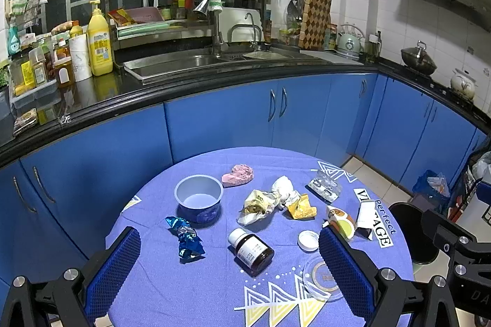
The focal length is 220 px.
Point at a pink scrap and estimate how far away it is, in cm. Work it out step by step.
Pixel: (240, 175)
Edge pixels: (221, 178), (253, 172)
Size in the image = √((253 - 221)² + (178 - 172)²) = 33 px
Real size ≈ 7.0 cm
Depth = focal length · real size / size in the image = 220 · 7.0 / 33 = 46.7 cm
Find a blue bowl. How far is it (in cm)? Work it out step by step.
Pixel: (199, 192)
Edge pixels: (193, 222), (201, 174)
Size in the image = √((201 - 193)² + (222 - 174)²) = 49 px
Real size ≈ 9.1 cm
Depth = focal length · real size / size in the image = 220 · 9.1 / 49 = 40.9 cm
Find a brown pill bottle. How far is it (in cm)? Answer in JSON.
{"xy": [256, 254], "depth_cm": 28.6}
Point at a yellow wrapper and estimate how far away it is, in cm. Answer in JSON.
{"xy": [301, 210], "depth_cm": 38.9}
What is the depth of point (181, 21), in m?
0.694
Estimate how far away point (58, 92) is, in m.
0.526
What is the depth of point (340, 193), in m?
0.441
